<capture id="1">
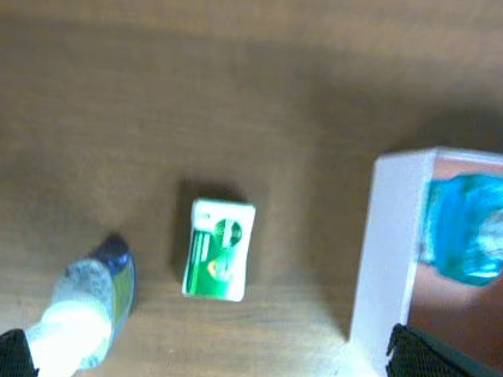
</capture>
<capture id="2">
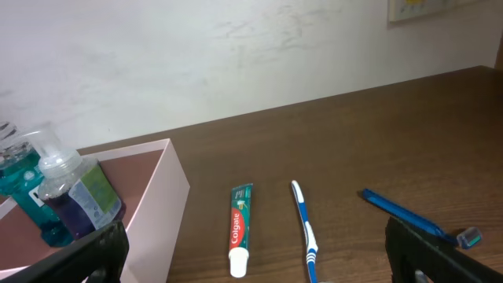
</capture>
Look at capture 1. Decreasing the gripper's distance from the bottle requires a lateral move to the right.
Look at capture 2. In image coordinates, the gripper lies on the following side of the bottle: right.
